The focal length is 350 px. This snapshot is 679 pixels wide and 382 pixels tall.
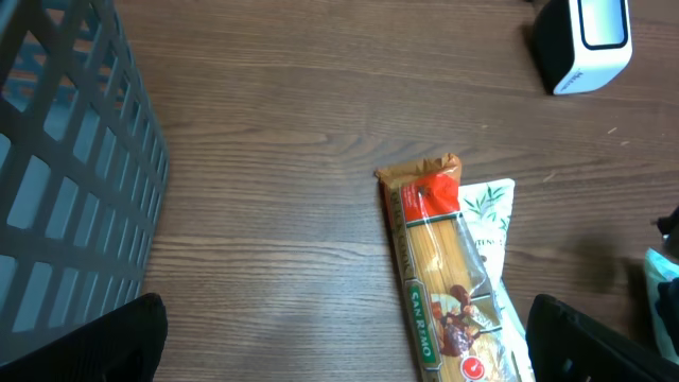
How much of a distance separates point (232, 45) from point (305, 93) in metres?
0.106

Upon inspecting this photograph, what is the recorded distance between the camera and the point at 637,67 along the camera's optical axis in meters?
0.514

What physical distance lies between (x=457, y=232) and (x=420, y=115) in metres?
0.168

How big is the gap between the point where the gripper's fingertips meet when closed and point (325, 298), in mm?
252

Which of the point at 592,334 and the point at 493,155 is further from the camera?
the point at 493,155

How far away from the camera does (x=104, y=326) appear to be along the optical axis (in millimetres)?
73

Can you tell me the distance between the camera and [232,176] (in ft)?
1.180

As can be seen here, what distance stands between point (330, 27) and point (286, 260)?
0.300m

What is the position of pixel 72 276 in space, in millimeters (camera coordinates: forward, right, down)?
(185, -146, 46)

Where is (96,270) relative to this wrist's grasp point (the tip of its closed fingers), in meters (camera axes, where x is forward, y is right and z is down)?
(0.116, -0.151, 0.014)

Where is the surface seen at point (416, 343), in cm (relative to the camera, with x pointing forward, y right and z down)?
(31.9, 7.0, 14.0)

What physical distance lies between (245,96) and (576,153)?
1.387 ft

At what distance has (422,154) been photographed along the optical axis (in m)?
0.406

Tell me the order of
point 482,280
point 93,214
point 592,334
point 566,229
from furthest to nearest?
1. point 566,229
2. point 482,280
3. point 93,214
4. point 592,334

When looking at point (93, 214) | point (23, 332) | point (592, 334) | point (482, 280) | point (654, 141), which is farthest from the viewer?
point (654, 141)

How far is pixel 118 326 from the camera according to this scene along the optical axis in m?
0.075

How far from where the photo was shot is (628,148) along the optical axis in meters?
0.462

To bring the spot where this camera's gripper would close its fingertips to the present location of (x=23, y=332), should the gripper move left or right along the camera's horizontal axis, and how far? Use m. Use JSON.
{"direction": "left", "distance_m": 0.145}

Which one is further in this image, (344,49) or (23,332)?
(344,49)

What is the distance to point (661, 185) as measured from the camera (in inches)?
17.77

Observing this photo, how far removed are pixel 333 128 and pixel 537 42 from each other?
0.320m

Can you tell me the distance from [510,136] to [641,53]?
29.8 cm

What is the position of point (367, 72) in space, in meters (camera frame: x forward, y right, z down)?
(0.429, 0.033, -0.149)

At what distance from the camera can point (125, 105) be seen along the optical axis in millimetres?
223

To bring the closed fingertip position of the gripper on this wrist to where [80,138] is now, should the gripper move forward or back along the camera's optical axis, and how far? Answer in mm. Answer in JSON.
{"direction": "forward", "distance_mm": 86}

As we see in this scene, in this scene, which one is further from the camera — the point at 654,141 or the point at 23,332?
the point at 654,141

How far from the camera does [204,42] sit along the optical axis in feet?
1.328
